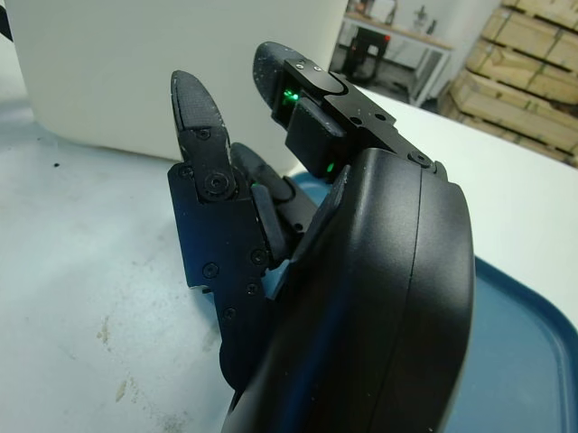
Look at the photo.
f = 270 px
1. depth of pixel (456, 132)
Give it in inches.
16
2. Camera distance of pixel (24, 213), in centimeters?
17
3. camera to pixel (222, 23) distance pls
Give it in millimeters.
162
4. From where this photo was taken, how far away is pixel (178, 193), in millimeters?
76
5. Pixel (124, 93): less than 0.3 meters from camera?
Yes.
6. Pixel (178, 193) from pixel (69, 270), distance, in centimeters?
12
